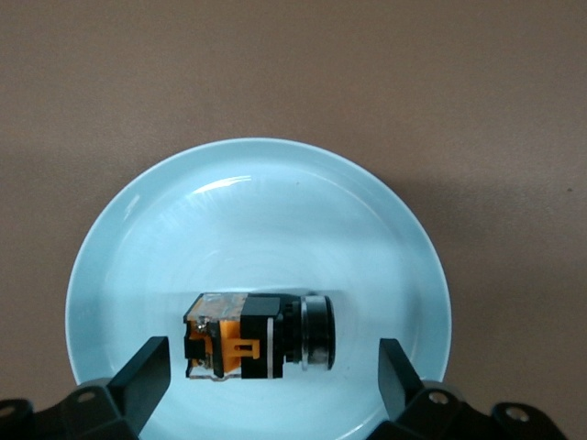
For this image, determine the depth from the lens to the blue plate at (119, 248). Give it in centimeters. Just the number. 17.4
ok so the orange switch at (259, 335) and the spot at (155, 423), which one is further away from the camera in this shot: spot at (155, 423)
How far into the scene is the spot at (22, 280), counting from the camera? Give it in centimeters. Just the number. 18.7
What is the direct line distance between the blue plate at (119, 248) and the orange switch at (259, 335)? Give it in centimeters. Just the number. 8.2
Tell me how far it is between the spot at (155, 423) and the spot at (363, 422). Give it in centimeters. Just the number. 11.2
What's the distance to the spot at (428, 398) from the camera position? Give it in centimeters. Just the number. 10.6
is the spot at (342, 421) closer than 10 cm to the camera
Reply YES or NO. NO
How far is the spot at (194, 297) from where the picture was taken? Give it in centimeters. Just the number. 18.5
